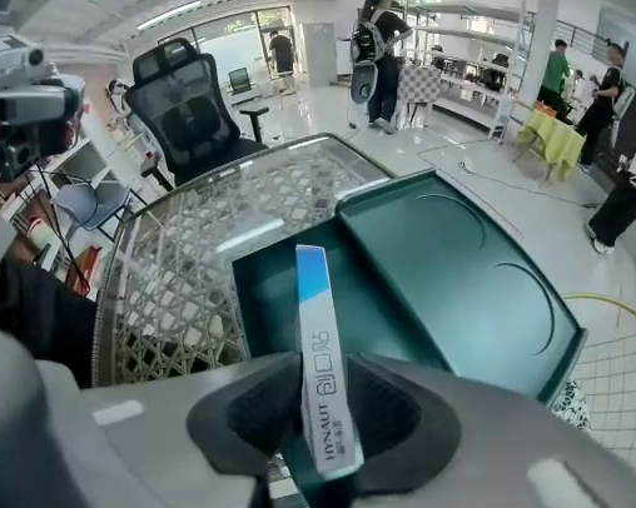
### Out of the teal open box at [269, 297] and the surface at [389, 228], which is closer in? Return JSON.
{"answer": "surface at [389, 228]"}

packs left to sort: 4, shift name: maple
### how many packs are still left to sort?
4 packs

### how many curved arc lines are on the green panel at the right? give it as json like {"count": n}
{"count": 2}

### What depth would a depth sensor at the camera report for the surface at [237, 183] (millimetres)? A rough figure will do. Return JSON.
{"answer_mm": 397}

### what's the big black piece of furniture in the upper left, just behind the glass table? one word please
chair

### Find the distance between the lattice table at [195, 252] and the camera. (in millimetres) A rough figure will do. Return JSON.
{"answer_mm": 296}

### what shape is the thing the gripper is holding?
long, thin and rectangular

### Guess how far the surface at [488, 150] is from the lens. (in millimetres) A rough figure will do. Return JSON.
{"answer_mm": 1578}

